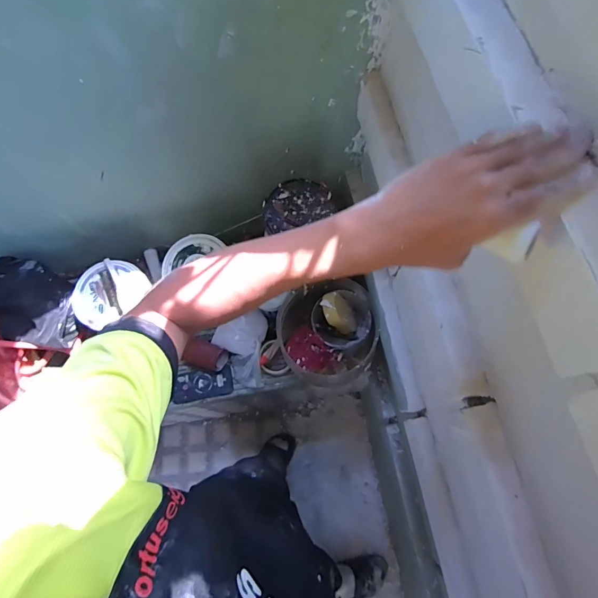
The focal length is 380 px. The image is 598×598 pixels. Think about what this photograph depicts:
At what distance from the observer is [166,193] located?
898mm

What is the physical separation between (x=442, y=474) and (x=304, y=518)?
83.7 centimetres

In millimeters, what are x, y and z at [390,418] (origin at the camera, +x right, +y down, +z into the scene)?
(241, 316, 1027)

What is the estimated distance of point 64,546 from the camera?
211mm

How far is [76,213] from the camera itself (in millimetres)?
945

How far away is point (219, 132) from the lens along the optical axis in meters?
0.747

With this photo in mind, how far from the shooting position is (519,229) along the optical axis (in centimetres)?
27.2

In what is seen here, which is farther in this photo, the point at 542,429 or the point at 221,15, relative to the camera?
the point at 221,15

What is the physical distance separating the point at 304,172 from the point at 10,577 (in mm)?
885

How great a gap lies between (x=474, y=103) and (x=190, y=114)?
529mm

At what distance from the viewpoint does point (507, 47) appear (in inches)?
12.96

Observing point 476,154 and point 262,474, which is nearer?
point 476,154

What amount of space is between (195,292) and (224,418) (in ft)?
4.219

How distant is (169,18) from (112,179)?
40.9 cm

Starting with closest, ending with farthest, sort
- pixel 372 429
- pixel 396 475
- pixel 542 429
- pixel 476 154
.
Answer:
pixel 476 154 < pixel 542 429 < pixel 396 475 < pixel 372 429

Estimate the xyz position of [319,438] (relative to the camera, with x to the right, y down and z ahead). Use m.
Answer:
(0.077, 0.539, 1.492)

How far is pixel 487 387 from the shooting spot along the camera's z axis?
1.666ft

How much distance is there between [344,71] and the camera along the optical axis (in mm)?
678

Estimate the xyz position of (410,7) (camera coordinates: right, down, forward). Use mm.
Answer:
(129, -339, 434)

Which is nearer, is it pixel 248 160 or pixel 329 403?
pixel 248 160

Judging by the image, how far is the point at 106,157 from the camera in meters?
0.803

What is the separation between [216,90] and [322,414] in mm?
1211

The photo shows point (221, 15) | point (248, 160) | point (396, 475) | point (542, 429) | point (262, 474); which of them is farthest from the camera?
point (396, 475)
